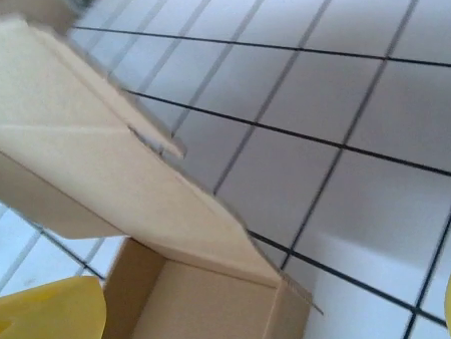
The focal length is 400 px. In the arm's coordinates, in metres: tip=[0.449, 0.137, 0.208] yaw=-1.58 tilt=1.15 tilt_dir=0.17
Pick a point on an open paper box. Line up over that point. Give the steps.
Open paper box: at (203, 324)
Where the gripper would land: below the picture
Error right in the picture: about -0.138 m
Error up in the picture: about 0.050 m
Picture right, in the arm's axes = (cos(yaw), sin(yaw)) = (cos(-1.58), sin(-1.58)) = (-0.009, -1.000)
Picture up, in the arm's axes = (-sin(yaw), cos(yaw)) = (1.000, -0.009)
Move = error right * picture right + error up * picture up = -0.138 * (-0.009, -1.000) + 0.050 * (1.000, -0.009) = (0.051, 0.138) m
Target = tip + move = (0.449, 0.137) + (0.051, 0.138) = (0.500, 0.275) m
Length of the move = sqrt(0.051^2 + 0.138^2) = 0.147 m
Lined up to begin with (within 0.02 m)? 0.147 >= 0.02, so no
